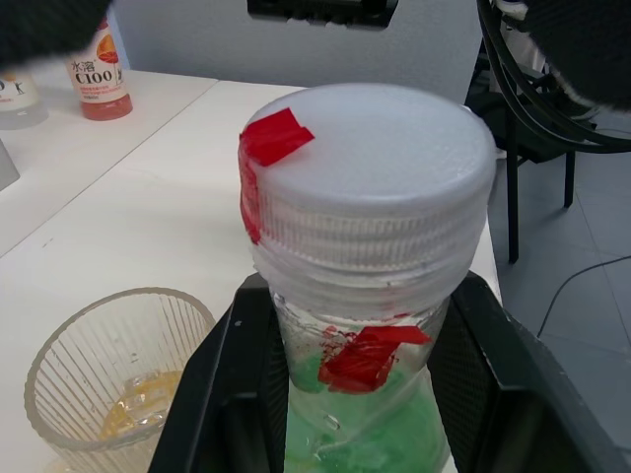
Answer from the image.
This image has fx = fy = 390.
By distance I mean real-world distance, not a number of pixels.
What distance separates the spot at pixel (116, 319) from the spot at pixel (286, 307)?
It comes to 141 millimetres.
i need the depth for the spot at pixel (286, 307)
63 millimetres, roughly.
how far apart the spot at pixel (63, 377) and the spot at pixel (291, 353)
Just about 133 millimetres.
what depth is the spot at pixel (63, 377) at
154 millimetres, roughly.
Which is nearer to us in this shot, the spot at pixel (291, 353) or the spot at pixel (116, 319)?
The spot at pixel (291, 353) is closer.
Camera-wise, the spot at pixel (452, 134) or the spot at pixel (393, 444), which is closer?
the spot at pixel (452, 134)
